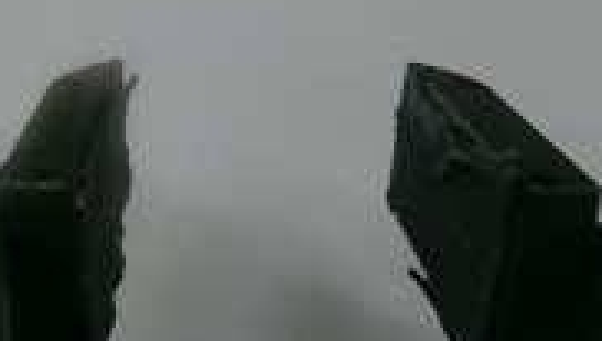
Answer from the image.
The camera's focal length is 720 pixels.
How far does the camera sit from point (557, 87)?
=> About 21.5 cm.
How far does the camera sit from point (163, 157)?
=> About 18.4 cm.
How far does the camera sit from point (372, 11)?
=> About 22.3 cm.
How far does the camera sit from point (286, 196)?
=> About 18.3 cm.
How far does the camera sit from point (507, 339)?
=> About 8.1 cm.
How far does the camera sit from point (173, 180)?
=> About 18.0 cm.
